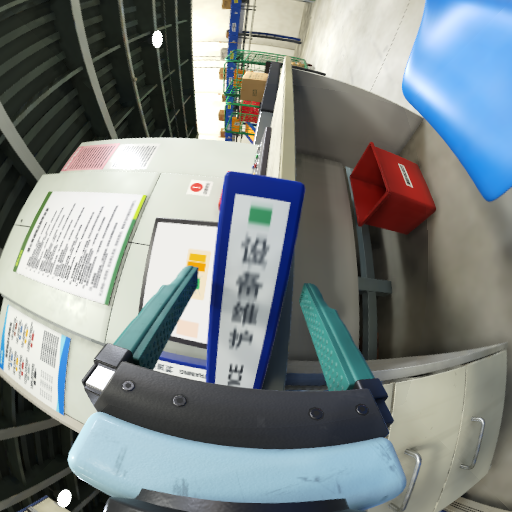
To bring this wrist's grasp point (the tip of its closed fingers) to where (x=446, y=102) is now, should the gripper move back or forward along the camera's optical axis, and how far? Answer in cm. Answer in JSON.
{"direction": "forward", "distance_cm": 6.9}

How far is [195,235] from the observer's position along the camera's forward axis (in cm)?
73.1

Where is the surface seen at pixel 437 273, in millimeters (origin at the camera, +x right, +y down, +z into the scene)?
(747, 72, 684)

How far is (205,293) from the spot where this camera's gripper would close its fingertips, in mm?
558

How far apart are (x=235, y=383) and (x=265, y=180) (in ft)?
0.573

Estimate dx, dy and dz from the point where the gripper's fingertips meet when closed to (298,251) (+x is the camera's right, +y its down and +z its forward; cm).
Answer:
(17.6, -4.1, 70.9)

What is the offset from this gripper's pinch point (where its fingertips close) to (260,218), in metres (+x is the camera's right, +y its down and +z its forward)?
(0.007, -0.047, -0.025)

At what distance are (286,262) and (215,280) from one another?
5.2 centimetres

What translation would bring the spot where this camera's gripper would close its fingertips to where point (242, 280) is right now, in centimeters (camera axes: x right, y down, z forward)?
(-0.5, -0.5, -1.4)

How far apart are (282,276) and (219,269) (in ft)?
0.145

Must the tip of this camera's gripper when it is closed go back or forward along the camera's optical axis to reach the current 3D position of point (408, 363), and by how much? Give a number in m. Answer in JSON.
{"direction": "forward", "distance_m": 0.172}

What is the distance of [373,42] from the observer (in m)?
1.028

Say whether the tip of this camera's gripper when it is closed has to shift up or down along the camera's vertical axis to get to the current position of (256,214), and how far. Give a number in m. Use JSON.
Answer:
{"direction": "up", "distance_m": 0.049}

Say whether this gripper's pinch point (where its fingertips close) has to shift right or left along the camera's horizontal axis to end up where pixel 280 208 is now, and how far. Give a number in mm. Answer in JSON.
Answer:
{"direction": "right", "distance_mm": 21}

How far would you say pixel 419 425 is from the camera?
0.675 ft

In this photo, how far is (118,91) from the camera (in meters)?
2.467

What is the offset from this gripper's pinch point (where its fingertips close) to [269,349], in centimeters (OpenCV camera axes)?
(1.6, 5.5, 0.3)

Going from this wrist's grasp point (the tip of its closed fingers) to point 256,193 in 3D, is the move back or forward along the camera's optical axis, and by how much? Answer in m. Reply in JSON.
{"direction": "back", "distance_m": 0.029}

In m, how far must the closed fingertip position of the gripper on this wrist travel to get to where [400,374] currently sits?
0.303

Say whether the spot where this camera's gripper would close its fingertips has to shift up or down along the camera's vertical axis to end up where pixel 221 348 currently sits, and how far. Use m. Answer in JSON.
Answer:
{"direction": "down", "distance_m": 0.054}
